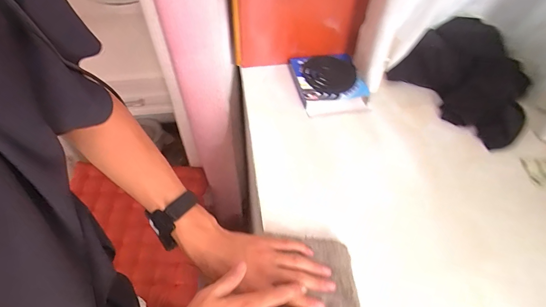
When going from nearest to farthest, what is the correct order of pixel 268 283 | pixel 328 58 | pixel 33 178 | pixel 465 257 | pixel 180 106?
pixel 33 178 < pixel 268 283 < pixel 465 257 < pixel 328 58 < pixel 180 106

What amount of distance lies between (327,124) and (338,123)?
21mm

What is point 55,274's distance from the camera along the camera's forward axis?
248 mm

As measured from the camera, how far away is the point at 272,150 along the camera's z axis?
0.684 m

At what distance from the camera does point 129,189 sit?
1.336 feet

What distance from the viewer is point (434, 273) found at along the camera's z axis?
2.040ft

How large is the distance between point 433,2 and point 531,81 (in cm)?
29.8

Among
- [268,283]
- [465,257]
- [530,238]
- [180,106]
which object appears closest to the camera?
[268,283]

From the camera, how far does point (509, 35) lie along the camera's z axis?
0.676 m

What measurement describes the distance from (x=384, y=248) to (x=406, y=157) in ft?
0.673

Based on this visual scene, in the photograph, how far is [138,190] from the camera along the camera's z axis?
40.6 cm

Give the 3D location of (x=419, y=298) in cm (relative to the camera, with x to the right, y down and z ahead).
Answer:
(29.4, 28.9, 63.0)

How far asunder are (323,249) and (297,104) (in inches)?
11.94

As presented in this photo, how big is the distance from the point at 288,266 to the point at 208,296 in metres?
0.118

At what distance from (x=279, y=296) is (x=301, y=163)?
0.345 metres

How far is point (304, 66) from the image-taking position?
679 mm

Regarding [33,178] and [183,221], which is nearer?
[33,178]

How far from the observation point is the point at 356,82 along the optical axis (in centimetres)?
65.2

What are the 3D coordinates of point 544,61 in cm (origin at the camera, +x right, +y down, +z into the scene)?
(56.0, -19.0, 65.1)

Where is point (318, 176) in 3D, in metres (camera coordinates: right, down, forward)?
(0.099, 0.049, 0.679)

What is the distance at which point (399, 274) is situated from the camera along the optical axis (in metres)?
0.653

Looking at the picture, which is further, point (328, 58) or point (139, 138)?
point (328, 58)
